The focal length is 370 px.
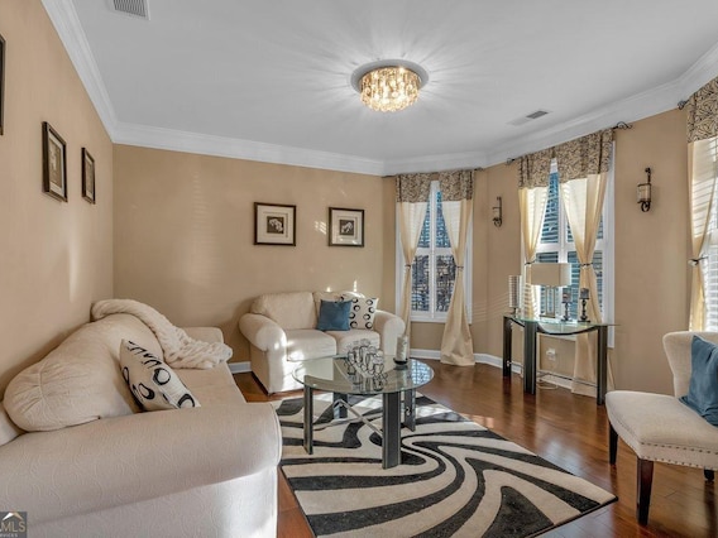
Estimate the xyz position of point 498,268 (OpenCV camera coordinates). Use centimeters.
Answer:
(168, -1, 456)

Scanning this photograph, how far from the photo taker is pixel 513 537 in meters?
1.68

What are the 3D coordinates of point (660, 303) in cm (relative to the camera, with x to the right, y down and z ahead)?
(245, 28, 310)

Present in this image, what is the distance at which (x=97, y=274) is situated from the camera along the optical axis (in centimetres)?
304

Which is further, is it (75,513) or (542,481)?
(542,481)

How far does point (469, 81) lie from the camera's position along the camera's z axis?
286 centimetres

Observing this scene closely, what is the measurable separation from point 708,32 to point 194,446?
353 cm

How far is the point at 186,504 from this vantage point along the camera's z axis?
4.27ft

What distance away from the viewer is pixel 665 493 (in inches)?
80.3

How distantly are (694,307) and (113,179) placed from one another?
5.14 metres

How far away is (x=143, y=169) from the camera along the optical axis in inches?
152

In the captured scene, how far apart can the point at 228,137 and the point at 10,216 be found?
2.99 m

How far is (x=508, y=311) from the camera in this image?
4427 millimetres

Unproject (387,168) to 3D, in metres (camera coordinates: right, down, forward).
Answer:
(0.38, -1.35, 5.05)

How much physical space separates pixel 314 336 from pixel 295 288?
37.3 inches

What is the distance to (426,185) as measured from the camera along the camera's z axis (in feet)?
16.0

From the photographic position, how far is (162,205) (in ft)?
12.9

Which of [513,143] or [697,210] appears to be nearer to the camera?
[697,210]

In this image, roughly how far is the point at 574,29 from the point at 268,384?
3.52 m

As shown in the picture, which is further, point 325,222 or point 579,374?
point 325,222

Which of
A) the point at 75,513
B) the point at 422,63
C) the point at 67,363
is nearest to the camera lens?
the point at 75,513

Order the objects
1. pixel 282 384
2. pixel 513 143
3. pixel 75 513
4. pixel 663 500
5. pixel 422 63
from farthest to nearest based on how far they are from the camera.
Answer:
pixel 513 143 → pixel 282 384 → pixel 422 63 → pixel 663 500 → pixel 75 513

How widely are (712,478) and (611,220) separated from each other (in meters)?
2.12
